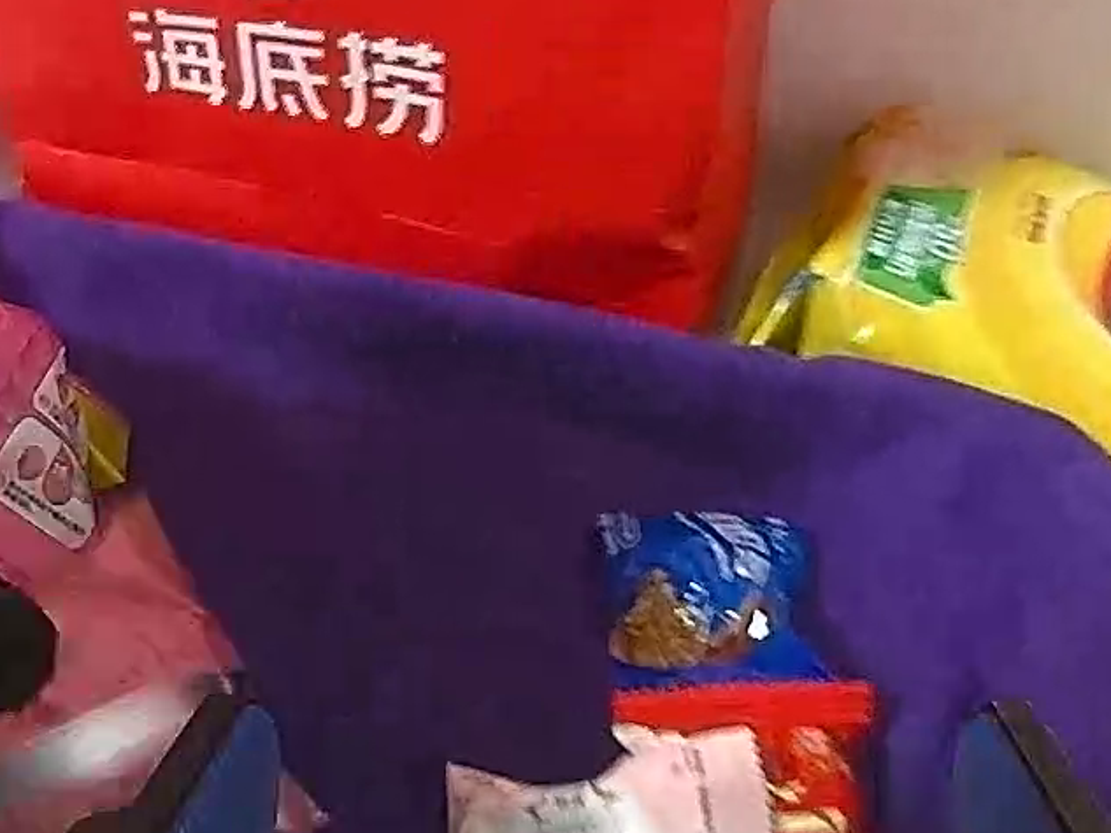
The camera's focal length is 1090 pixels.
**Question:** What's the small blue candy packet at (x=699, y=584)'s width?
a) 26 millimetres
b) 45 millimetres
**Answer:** b)

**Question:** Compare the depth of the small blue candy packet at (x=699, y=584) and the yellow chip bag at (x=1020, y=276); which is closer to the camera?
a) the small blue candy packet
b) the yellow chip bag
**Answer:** a)

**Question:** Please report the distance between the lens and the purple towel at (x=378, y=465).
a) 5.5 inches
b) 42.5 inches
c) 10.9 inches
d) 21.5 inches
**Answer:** c)

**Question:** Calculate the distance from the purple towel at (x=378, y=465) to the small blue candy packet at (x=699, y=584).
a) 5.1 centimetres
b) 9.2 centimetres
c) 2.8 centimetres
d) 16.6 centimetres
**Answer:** b)

